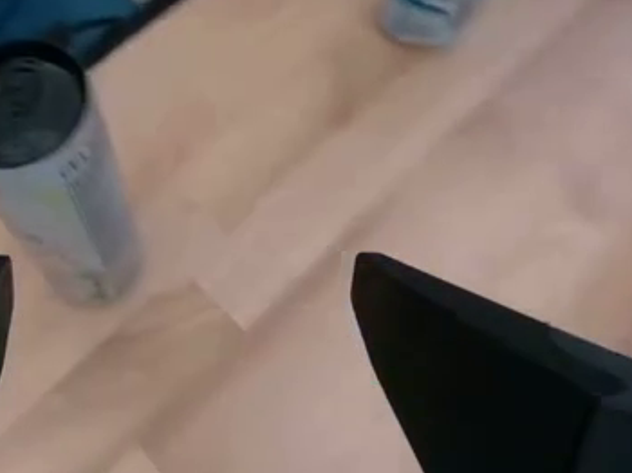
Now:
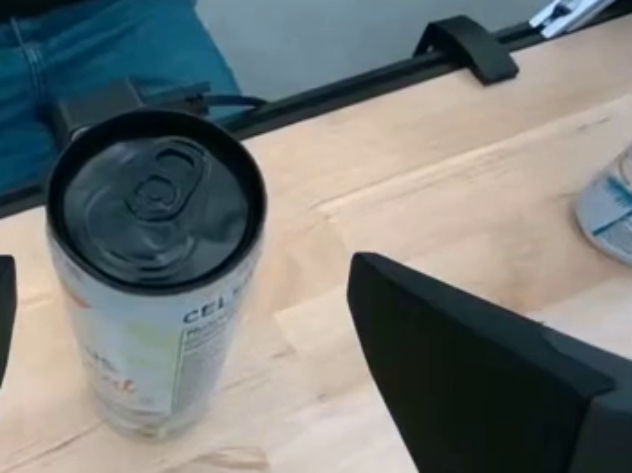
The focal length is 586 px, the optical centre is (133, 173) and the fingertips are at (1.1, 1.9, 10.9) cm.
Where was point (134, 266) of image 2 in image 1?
[20, 151]
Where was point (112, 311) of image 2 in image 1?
[11, 188]
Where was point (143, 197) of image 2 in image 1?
[7, 105]
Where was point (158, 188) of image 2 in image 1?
[15, 95]
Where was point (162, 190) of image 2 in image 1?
[18, 95]
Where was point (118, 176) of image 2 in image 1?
out of view
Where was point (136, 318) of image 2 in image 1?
[29, 187]
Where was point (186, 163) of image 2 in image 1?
[27, 72]
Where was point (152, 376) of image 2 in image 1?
[70, 236]
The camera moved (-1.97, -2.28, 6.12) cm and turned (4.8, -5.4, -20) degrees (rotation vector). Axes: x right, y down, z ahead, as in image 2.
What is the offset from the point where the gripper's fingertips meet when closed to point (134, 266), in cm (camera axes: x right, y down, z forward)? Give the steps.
Match in image 1: (20, 151)
Lens distortion: small
Without the rotation = (20, 151) rotated by (-4.8, 5.4, 20) degrees = (81, 172)
Shift in y = 172 − 266 = -94 px
Pixels from centre = 172 − 173 = -1 px
Depth = (focal length × move down − pixels from centre × move ahead) / shift = (586 × (-2.28) − (-1) × 6.12) / (-94) = (-1336.08 − (-6.12)) / (-94) = -1329.96 / (-94) = 14.1 cm
Right of the camera = (x − centre x) × depth / focal length = (134 − 133) × 14.1 / 586 = 0.0 cm
Down from the camera = (y − centre y) × depth / focal length = (266 − 173) × 14.1 / 586 = 2.2 cm
From the fingertips = (right, down, depth) − fingertips = (0.0, 2.2, 14.1) − (1.1, 1.9, 10.9) = (-1.1, 0.3, 3.2) cm
Between the fingers? no
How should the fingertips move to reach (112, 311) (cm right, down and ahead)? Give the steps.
Match in image 1: (11, 188)
Lens distortion: small
Without the rotation = (11, 188) rotated by (-4.8, 5.4, 20) degrees = (60, 203)
Shift in y = 203 − 311 = -108 px
Pixels from centre = 203 − 173 = 30 px
Depth = (focal length × move down − pixels from centre × move ahead) / shift = (586 × (-2.28) − 30 × 6.12) / (-108) = (-1336.08 − 183.6) / (-108) = -1519.68 / (-108) = 14.1 cm
Right of the camera = (x − centre x) × depth / focal length = (112 − 133) × 14.1 / 586 = -0.5 cm
Down from the camera = (y − centre y) × depth / focal length = (311 − 173) × 14.1 / 586 = 3.3 cm
From the fingertips = (right, down, depth) − fingertips = (-0.5, 3.3, 14.1) − (1.1, 1.9, 10.9) = (-1.6, 1.4, 3.2) cm
Between the fingers? no
